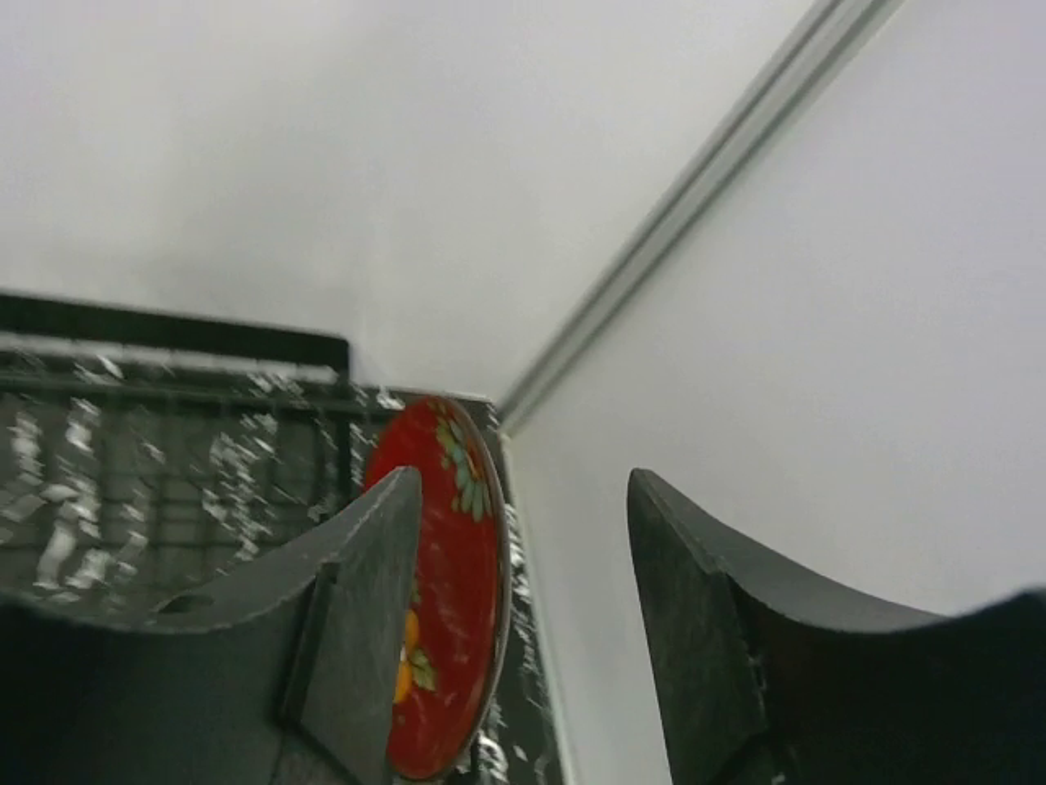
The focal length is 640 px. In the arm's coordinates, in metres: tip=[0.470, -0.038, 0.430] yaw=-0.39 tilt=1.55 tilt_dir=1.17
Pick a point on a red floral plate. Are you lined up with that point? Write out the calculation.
Red floral plate: pixel (438, 574)
Spot straight below the gripper: (254, 768)
Offset right in the picture ≈ 0.026 m
Offset up in the picture ≈ 0.034 m
Picture right, in the arm's axes = (cos(yaw), sin(yaw)) = (cos(-0.39), sin(-0.39)) = (0.925, -0.380)
Picture up, in the arm's axes = (-sin(yaw), cos(yaw)) = (0.380, 0.925)
Move = offset right * picture right + offset up * picture up = 0.026 * (0.925, -0.380) + 0.034 * (0.380, 0.925) = (0.037, 0.022) m
Goal = tip + move = (0.470, -0.038) + (0.037, 0.022) = (0.507, -0.016) m
Length of the move = sqrt(0.037^2 + 0.022^2) = 0.043 m
Lined up (within 0.02 m)? 0.043 >= 0.02, so no
